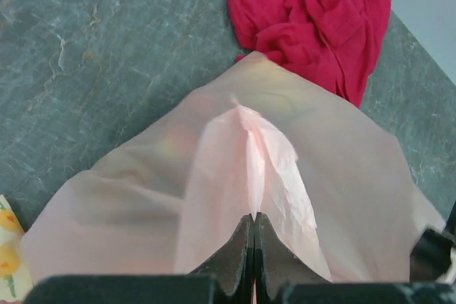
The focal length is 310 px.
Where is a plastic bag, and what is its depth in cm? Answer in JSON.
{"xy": [112, 221], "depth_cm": 30.7}
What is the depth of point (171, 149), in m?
0.338
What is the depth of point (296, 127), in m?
0.429
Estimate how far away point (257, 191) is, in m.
0.150
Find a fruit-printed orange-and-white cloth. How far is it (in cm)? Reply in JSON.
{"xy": [14, 276], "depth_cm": 26.0}
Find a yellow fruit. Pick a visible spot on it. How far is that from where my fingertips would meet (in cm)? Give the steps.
Where the fingertips would meet: pixel (254, 221), depth ≈ 14.9 cm
Yellow fruit: pixel (9, 259), depth ≈ 26.0 cm
Forward = object depth − fingertip depth = 26.0 − 14.9 = 11.1 cm
Right of the fingertips ≈ -20.9 cm
Down from the fingertips ≈ 4.7 cm
Straight-line distance = √(forward² + right² + down²) = √(11.1² + (-20.9)² + 4.7²) = 24.1 cm
